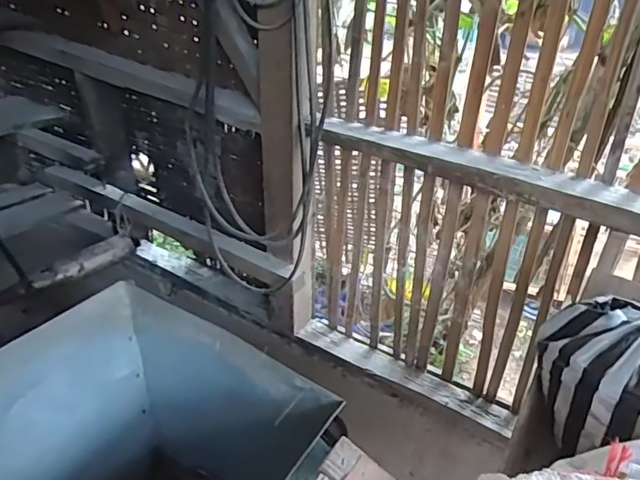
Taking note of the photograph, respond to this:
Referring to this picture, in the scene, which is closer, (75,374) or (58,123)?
(75,374)

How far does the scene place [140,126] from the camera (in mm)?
1496

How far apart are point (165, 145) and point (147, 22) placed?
359 millimetres

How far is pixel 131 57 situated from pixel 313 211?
632mm

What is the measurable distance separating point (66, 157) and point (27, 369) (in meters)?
1.242

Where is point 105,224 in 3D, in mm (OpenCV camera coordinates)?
(-743, -60, 1891)

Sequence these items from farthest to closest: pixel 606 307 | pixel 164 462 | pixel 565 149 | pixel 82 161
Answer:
pixel 82 161, pixel 565 149, pixel 606 307, pixel 164 462

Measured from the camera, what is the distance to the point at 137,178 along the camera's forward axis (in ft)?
5.251

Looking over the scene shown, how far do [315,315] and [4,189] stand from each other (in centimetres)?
125.1

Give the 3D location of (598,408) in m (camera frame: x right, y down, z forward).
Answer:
(0.374, 0.226, 0.630)

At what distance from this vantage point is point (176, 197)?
5.479 ft

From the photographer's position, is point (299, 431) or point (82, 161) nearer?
point (299, 431)

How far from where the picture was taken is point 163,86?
1407 mm

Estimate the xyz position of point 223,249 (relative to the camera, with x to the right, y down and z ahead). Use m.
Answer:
(-0.231, 0.020, 1.292)

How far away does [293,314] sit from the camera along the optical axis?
1392 mm

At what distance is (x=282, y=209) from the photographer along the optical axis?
1195mm

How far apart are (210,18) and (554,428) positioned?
37.98 inches

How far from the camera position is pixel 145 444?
572 millimetres

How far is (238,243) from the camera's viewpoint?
1.286 m

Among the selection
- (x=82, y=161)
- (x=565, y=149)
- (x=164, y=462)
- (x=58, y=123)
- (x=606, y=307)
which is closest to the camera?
(x=164, y=462)

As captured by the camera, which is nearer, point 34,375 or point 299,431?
point 299,431

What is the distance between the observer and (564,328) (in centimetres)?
69.6

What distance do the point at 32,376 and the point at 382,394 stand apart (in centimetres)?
99.9
